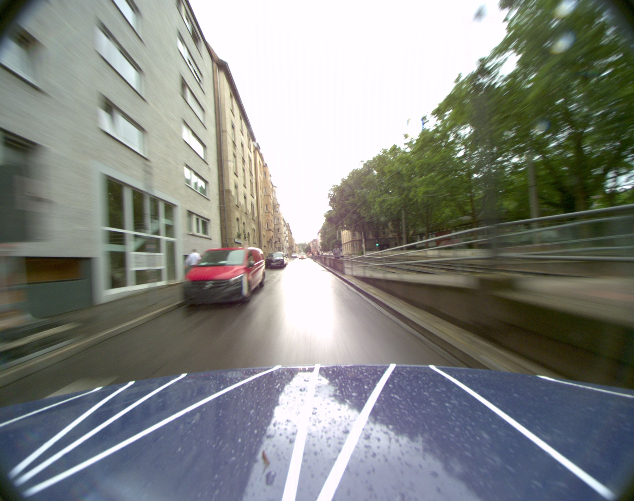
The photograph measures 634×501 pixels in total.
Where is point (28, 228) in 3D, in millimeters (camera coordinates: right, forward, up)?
(-4337, 3330, 360)

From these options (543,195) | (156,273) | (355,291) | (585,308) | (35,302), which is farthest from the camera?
(543,195)

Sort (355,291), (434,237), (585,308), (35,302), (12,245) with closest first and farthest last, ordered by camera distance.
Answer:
1. (585,308)
2. (12,245)
3. (35,302)
4. (355,291)
5. (434,237)

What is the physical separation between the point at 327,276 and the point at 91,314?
11.9 m

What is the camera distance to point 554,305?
3091mm

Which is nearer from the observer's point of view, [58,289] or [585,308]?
[585,308]

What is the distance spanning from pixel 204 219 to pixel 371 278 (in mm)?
11519

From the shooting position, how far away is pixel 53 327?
5.40 m

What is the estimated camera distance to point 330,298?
8697 millimetres

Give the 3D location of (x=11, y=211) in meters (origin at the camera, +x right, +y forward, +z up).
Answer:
(-4.57, 3.31, 0.61)

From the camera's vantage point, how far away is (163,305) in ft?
23.4

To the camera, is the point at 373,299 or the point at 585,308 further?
the point at 373,299

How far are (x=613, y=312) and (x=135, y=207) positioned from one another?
15896 millimetres

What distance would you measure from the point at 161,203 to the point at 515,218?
125 feet

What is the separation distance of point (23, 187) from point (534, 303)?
784cm

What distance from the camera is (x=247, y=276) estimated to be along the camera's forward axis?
23.9ft

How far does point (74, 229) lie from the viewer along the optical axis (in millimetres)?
6352

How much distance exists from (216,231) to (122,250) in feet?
28.6

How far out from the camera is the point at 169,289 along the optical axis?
34.2ft

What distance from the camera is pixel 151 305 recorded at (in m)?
7.15

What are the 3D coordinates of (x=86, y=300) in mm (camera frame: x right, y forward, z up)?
(-6881, 6618, -1405)

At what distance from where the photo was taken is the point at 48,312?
18.4 feet
